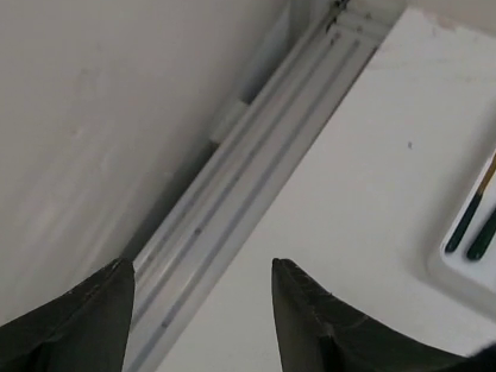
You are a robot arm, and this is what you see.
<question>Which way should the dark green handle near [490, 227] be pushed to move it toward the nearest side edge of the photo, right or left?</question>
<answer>right</answer>
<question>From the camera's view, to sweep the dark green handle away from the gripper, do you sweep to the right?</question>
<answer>yes</answer>
